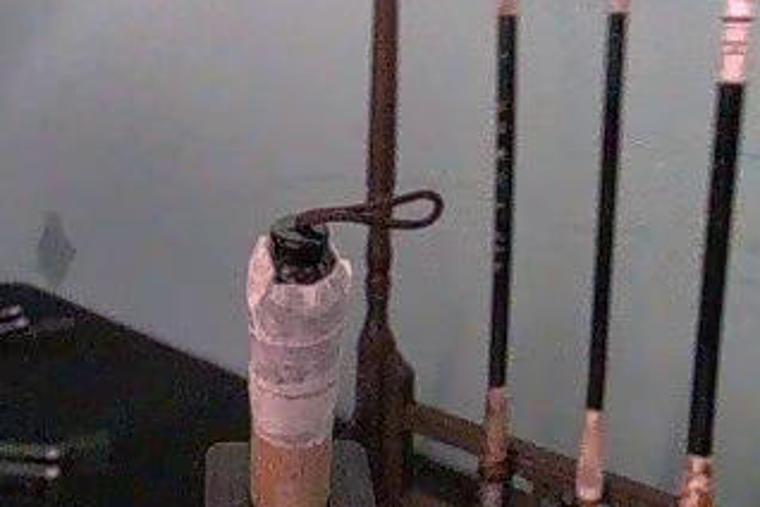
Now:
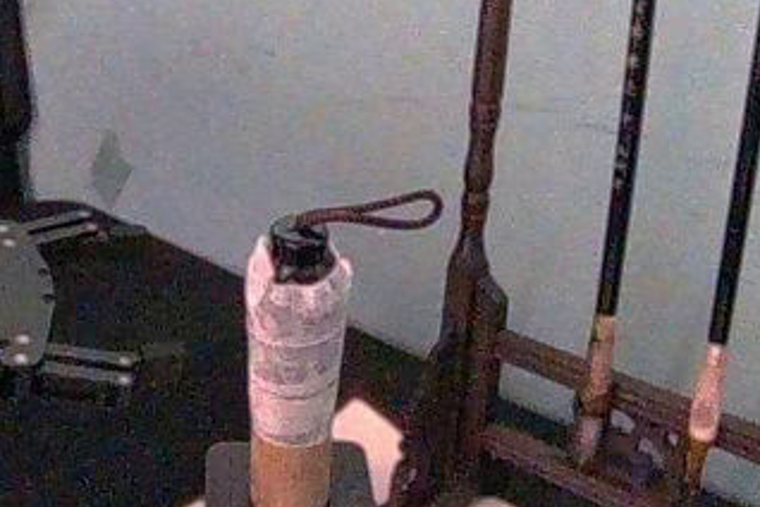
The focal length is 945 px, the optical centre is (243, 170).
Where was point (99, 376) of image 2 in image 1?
[27, 470]
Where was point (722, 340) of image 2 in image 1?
[599, 406]
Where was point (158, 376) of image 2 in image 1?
[85, 466]
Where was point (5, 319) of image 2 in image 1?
out of view
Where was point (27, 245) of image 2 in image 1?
out of view
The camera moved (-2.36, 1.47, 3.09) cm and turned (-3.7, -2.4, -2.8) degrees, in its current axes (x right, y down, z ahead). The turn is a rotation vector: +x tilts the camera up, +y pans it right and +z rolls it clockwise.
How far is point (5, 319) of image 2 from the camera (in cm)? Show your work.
Same point in image 1: out of view, so can't triangulate
Depth by eye ≈ 39.1 cm
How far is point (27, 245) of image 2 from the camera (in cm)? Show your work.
Same point in image 1: out of view, so can't triangulate
Depth by eye ≈ 42.7 cm
